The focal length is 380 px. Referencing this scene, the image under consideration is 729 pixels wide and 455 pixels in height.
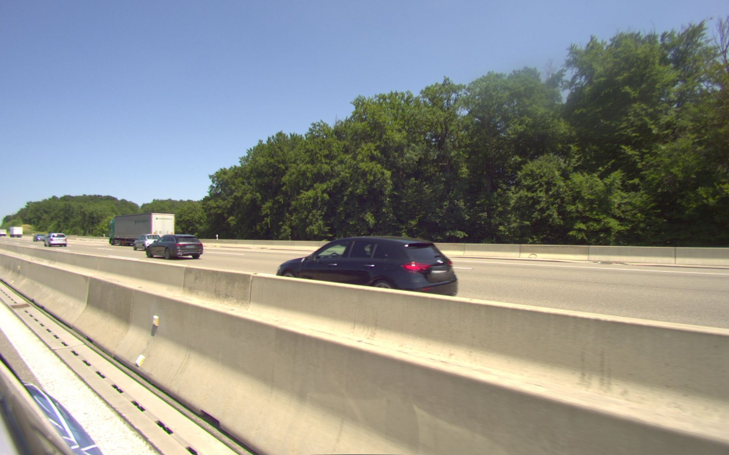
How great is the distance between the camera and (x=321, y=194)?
58.5 metres

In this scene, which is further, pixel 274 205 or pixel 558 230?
pixel 274 205

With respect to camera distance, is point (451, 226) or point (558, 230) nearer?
point (558, 230)

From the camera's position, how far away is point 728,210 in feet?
95.4

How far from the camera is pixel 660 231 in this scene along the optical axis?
112 ft

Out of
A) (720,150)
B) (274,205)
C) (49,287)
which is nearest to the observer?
(49,287)

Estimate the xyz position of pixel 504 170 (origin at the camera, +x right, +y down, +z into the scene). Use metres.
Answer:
(19.95, -7.43, 52.03)

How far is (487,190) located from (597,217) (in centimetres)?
2052

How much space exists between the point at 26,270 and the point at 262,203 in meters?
68.8

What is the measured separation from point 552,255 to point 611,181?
63.3 feet

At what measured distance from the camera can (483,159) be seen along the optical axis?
2034 inches

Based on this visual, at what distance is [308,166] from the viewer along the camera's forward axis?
197 ft

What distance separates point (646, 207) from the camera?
32685 mm

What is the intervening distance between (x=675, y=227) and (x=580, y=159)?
33.3 ft

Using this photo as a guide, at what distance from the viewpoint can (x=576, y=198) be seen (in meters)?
37.0

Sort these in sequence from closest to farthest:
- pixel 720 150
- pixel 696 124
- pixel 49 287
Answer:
pixel 49 287 < pixel 720 150 < pixel 696 124

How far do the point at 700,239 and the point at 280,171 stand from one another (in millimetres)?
59614

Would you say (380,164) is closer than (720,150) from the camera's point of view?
No

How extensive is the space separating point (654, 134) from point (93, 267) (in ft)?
148

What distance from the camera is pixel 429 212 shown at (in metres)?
53.9

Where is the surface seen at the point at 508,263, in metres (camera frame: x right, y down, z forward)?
(7.66, 1.85, 19.46)

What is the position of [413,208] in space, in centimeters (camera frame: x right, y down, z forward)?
(807, -250, 5568)

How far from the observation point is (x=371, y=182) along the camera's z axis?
53470 millimetres
